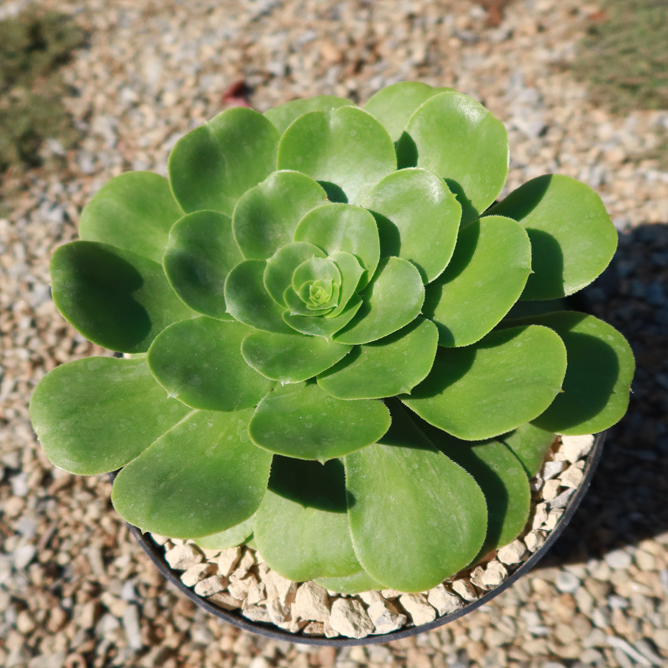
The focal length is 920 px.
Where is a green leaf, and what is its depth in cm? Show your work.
Pixel: (412, 509)
Opposite edges: (392, 411), (436, 584)
Apparent size = sqrt((436 - 392)^2 + (584 - 411)^2) = 179 px
Physical size: about 5.9 cm
Depth = focal length * physical size / apparent size = 920 * 5.9 / 179 = 30.3 cm
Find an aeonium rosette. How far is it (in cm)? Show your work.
Pixel: (335, 336)
Opposite edges: (40, 382), (610, 327)
Apparent size = sqrt((610 - 40)^2 + (382 - 327)^2) = 573 px
Physical size: about 19.3 cm
Depth = focal length * physical size / apparent size = 920 * 19.3 / 573 = 31.0 cm
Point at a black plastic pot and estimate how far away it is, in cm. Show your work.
Pixel: (373, 639)
Opposite edges: (190, 599), (564, 528)
Apparent size = sqrt((564 - 190)^2 + (599 - 528)^2) = 381 px
Physical size: about 13.9 cm
Depth = focal length * physical size / apparent size = 920 * 13.9 / 381 = 33.6 cm
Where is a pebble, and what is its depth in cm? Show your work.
Pixel: (350, 619)
Opposite edges: (332, 604), (368, 633)
Apparent size = sqrt((368 - 332)^2 + (633 - 604)^2) = 46 px
Physical size: about 1.7 cm
Depth = focal length * physical size / apparent size = 920 * 1.7 / 46 = 34.0 cm
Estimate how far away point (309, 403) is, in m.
0.297
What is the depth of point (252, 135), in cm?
32.8
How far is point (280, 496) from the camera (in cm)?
32.3
